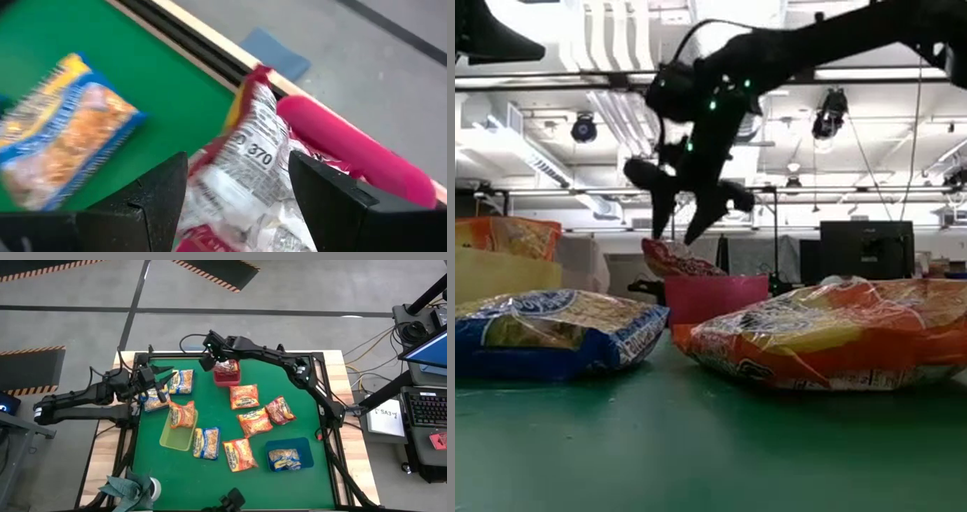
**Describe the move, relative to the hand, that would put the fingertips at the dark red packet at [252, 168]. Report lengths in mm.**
right 4 millimetres, down 5 millimetres and forward 3 millimetres

